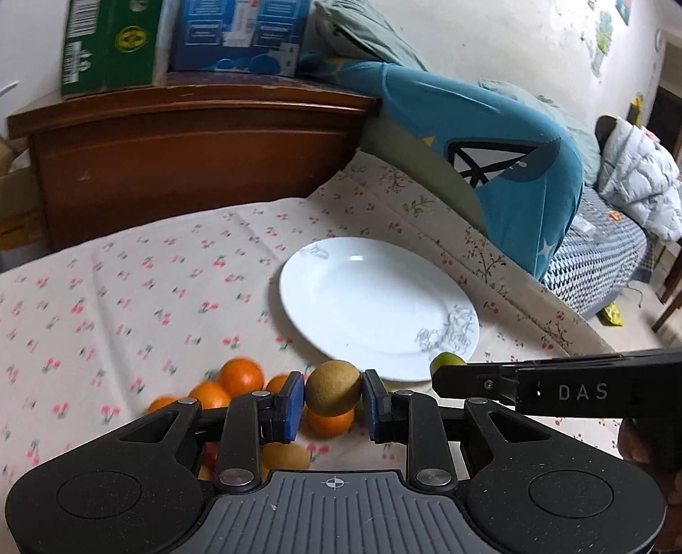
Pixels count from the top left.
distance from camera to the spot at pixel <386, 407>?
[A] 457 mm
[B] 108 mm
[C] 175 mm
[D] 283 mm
[B]
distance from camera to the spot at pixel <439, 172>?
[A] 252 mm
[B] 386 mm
[B]
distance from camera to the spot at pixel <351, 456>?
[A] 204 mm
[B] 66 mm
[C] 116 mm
[A]
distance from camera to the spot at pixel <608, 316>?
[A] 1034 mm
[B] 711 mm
[A]
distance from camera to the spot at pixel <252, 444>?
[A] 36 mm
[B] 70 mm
[B]
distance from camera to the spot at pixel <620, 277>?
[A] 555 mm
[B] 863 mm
[B]
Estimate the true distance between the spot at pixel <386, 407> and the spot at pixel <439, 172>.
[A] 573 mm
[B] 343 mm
[B]
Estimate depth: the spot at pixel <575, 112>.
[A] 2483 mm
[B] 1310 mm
[B]
